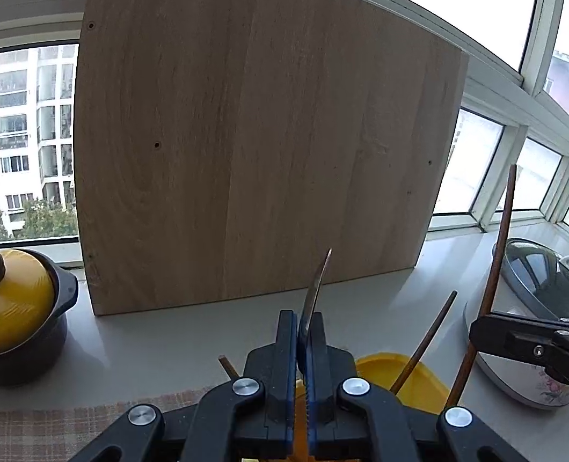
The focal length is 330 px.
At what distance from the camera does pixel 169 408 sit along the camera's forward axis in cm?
28.0

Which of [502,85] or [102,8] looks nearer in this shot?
[102,8]

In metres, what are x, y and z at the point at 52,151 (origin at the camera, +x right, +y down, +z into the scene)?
(-0.318, -0.110, 0.361)

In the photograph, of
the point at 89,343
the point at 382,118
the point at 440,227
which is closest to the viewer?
the point at 89,343

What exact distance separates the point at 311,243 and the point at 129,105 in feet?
0.97

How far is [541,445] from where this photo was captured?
0.881 ft

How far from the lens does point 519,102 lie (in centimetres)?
60.3

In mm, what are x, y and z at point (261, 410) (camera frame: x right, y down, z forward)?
(-6, 44, 74)

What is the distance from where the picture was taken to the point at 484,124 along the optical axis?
0.71 meters

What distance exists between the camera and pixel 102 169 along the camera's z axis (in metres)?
0.29

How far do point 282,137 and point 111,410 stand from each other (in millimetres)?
348

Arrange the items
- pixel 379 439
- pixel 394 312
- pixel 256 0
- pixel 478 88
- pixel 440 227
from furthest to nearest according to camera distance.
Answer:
pixel 440 227, pixel 478 88, pixel 394 312, pixel 256 0, pixel 379 439

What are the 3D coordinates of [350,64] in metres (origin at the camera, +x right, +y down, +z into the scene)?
(0.080, -0.206, 0.365)

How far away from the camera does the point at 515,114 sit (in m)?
0.64

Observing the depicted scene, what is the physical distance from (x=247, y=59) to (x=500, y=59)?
672 mm

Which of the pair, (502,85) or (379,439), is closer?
(379,439)

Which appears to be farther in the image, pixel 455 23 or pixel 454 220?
pixel 454 220

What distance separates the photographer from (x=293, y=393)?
0.255ft

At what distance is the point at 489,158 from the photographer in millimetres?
792

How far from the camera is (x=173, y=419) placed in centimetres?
6.9

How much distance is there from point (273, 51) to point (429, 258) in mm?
529

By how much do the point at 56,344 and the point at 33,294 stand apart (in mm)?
60

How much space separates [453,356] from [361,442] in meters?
0.44
